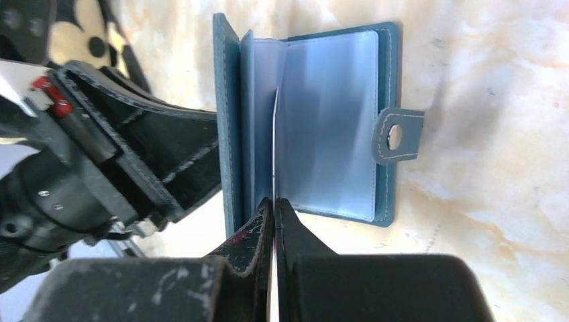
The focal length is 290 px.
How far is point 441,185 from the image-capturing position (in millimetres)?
137

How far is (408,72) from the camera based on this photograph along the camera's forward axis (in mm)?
138

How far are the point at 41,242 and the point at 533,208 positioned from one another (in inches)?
9.62

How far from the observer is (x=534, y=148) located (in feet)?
0.365

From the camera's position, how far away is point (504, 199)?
12.1 centimetres

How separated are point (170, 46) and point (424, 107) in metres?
0.250

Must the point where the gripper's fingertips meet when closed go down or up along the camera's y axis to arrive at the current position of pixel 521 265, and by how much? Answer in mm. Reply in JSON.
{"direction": "down", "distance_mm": 23}

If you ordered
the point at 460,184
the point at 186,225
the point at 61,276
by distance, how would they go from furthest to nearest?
the point at 186,225
the point at 460,184
the point at 61,276

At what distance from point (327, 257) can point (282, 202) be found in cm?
10.0

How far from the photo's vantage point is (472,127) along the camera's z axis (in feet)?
0.407

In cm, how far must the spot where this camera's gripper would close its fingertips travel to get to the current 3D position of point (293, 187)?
3.5

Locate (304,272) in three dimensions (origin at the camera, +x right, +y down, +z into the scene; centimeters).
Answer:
(0.2, 1.3, 3.3)

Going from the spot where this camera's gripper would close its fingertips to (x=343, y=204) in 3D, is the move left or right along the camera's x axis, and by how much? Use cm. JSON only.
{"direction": "right", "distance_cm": 3.9}

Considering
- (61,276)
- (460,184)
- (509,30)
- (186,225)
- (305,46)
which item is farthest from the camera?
(186,225)

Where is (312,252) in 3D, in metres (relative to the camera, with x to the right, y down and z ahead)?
(0.008, 0.025, 0.080)

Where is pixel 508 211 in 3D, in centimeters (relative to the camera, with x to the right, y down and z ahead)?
(9.4, 2.1, 12.1)

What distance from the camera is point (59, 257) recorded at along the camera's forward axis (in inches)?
7.40

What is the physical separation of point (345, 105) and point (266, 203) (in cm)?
6.8

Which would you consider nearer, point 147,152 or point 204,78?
point 147,152

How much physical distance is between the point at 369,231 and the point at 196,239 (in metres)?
0.218

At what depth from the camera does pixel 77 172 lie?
0.145m

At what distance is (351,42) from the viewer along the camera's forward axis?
148mm

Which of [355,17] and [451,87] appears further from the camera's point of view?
[355,17]

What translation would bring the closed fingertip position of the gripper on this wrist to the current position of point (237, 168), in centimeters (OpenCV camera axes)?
(-1.8, -1.8, -1.3)

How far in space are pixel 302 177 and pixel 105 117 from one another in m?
0.113

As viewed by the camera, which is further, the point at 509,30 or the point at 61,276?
the point at 509,30

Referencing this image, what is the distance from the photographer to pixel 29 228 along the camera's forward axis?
157mm
